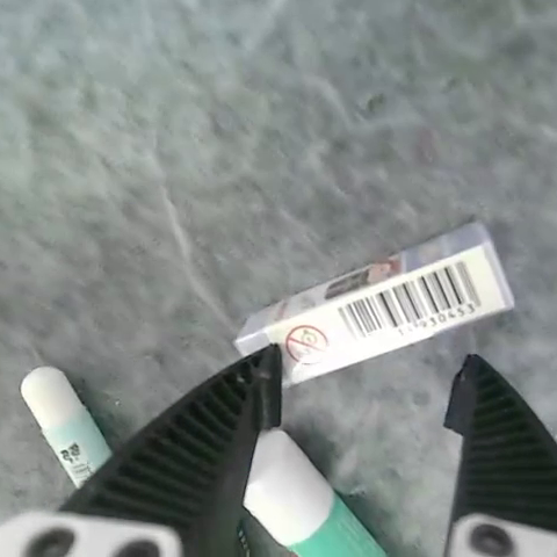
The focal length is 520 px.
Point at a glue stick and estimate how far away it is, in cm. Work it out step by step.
Pixel: (293, 501)
Endpoints: (273, 535), (331, 488)
Size in pixels = sqrt((331 - 273)^2 + (535 - 488)^2) = 75 px
Real size: about 1.9 cm
Distance from the camera = focal length * real size / size in pixels = 520 * 1.9 / 75 = 13.2 cm
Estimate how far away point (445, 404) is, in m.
0.134
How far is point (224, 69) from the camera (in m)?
0.116
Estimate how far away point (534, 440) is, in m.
0.096
